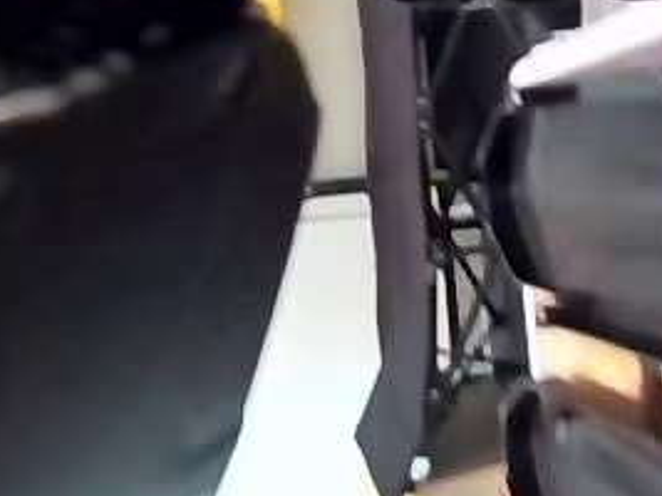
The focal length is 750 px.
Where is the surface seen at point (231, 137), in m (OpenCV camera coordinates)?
(-0.008, -0.010, 0.069)

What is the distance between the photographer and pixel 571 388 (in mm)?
453

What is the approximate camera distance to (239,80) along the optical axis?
0.066 metres

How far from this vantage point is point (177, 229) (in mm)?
69

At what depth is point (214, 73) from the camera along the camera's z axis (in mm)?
64

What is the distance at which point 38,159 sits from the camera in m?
0.055

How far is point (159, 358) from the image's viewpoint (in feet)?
0.244

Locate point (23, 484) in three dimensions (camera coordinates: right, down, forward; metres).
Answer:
(-0.022, 0.018, 0.068)

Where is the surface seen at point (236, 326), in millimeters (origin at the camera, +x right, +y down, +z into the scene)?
(-9, 8, 82)

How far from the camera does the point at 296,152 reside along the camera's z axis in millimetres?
78

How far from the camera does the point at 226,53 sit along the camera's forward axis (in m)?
0.064

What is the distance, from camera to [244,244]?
0.253ft
